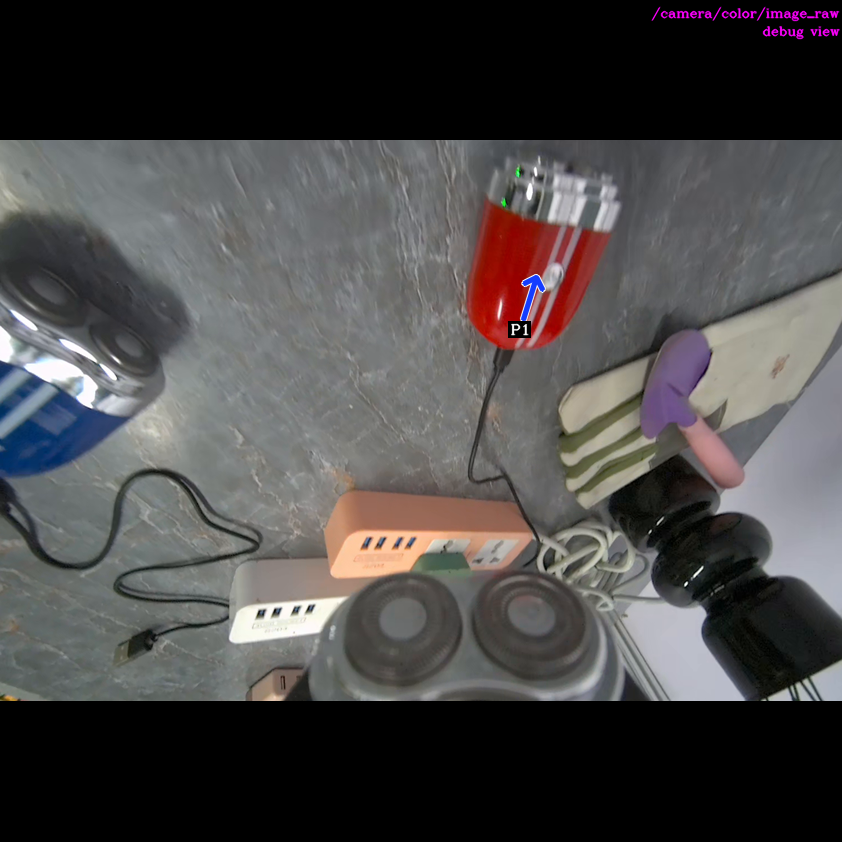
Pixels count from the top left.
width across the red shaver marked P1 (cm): 5.1
